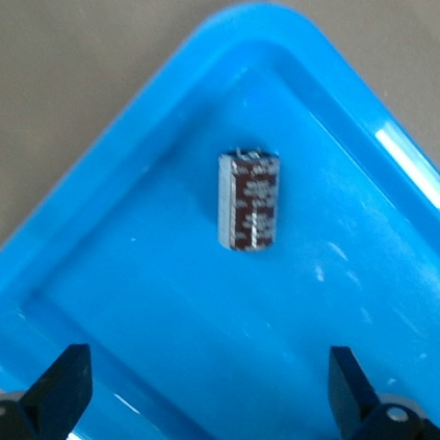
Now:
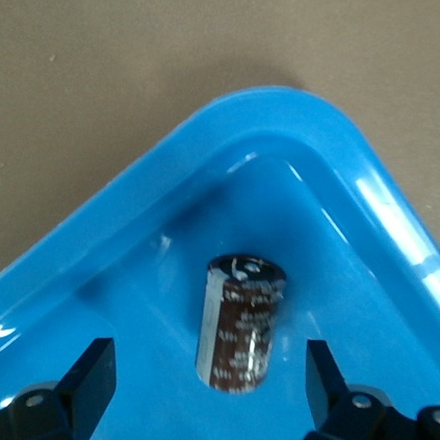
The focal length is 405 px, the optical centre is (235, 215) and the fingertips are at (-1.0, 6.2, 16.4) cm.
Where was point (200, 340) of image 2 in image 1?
[218, 213]
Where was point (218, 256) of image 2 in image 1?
[224, 151]
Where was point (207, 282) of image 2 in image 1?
[219, 166]
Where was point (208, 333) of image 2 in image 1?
[224, 205]
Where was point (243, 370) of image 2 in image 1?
[254, 230]
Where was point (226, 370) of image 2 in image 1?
[241, 232]
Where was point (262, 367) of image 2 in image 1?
[269, 229]
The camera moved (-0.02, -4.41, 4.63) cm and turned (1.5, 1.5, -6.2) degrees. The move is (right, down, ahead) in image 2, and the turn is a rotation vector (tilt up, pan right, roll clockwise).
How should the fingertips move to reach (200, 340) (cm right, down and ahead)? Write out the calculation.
In image 1: (218, 213)
Lens distortion: small
With the camera's turn undone = (218, 213) rotated by (-1.5, -1.5, 6.2) degrees = (207, 221)
Parallax in y = 221 - 340 = -119 px
Pixels from centre = 221 - 215 = 6 px
Depth = (focal length * move down - pixels from centre * move ahead) / parallax = (405 * (-4.41) - 6 * 4.63) / (-119) = (-1786.05 - 27.78) / (-119) = -1813.83 / (-119) = 15.2 cm
Right of the camera = (x - centre x) * depth / focal length = (200 - 235) * 15.2 / 405 = -1.3 cm
Down from the camera = (y - centre y) * depth / focal length = (340 - 215) * 15.2 / 405 = 4.7 cm
From the fingertips = (right, down, depth) - fingertips = (-1.3, 4.7, 15.2) - (-1.0, 6.2, 16.4) = (-0.3, -1.5, -1.2) cm
Between the fingers? maybe
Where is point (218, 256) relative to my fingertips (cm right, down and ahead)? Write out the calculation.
In image 1: (224, 151)
Lens distortion: small
With the camera's turn undone = (224, 151) rotated by (-1.5, -1.5, 6.2) degrees = (220, 160)
Parallax in y = 160 - 256 = -96 px
Pixels from centre = 160 - 215 = -55 px
Depth = (focal length * move down - pixels from centre * move ahead) / parallax = (405 * (-4.41) - (-55) * 4.63) / (-96) = (-1786.05 - (-254.65)) / (-96) = -1531.4 / (-96) = 16.0 cm
Right of the camera = (x - centre x) * depth / focal length = (218 - 235) * 16.0 / 405 = -0.7 cm
Down from the camera = (y - centre y) * depth / focal length = (256 - 215) * 16.0 / 405 = 1.6 cm
From the fingertips = (right, down, depth) - fingertips = (-0.7, 1.6, 16.0) - (-1.0, 6.2, 16.4) = (0.3, -4.6, -0.4) cm
Between the fingers? no
